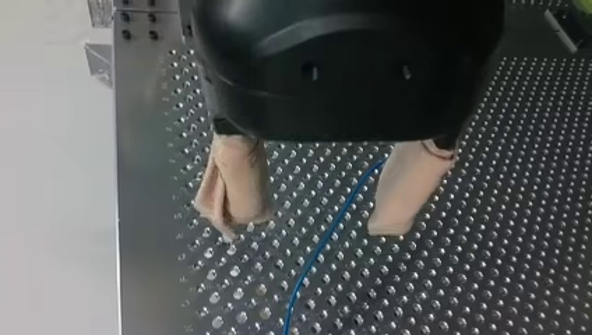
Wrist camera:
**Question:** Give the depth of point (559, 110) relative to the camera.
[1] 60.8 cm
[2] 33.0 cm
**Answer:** 1

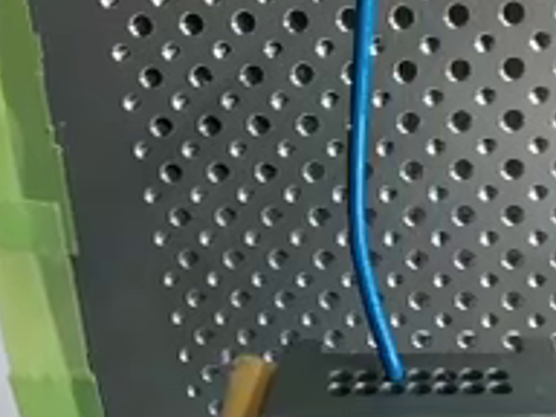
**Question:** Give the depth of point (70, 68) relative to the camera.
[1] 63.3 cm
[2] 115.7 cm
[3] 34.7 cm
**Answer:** 3

